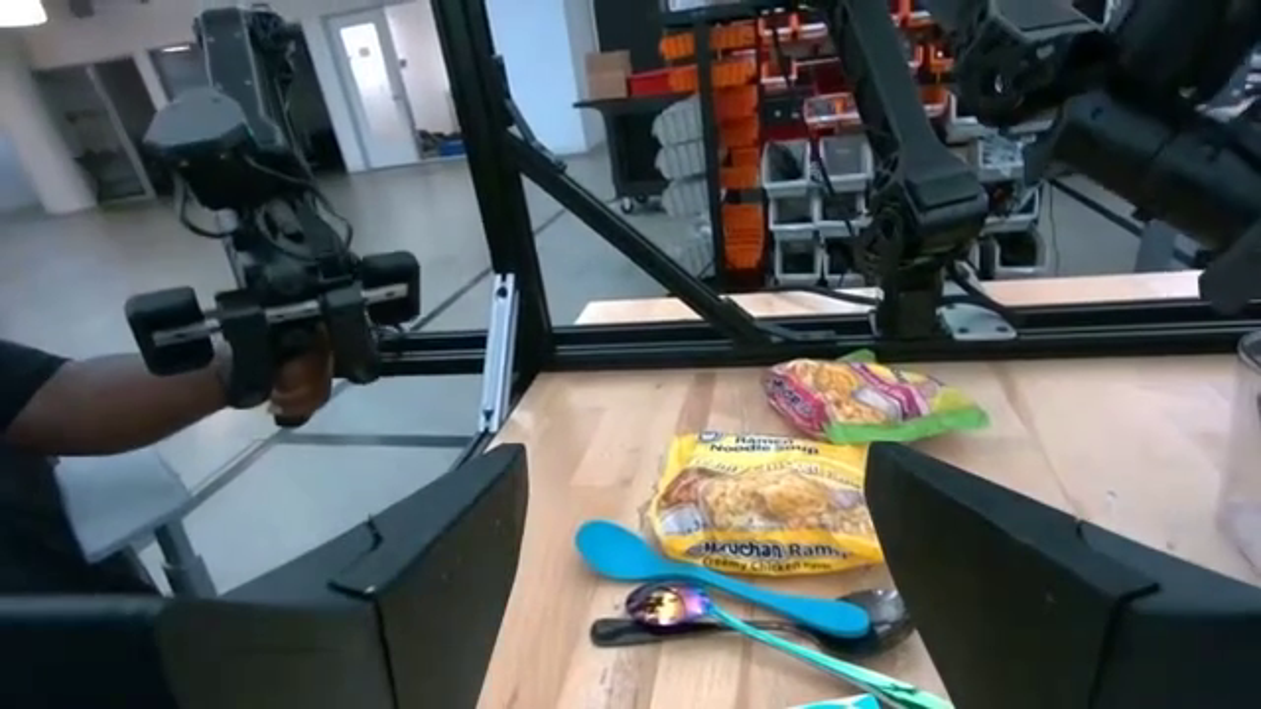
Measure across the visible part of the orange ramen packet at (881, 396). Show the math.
Physical size ~ 14.1 cm
Edges: (767, 396), (966, 396)
Size in pixels = 966 - 767 = 199 px
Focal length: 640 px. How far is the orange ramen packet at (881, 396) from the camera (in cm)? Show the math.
Depth = focal length * physical size / size in pixels = 640 * 14.1 / 199 = 45.3 cm
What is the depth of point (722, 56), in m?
2.301
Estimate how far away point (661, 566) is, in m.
0.375
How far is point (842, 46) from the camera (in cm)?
53.5
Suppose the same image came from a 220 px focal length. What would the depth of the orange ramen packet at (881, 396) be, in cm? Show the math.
Depth = focal length * physical size / size in pixels = 220 * 14.1 / 199 = 15.6 cm
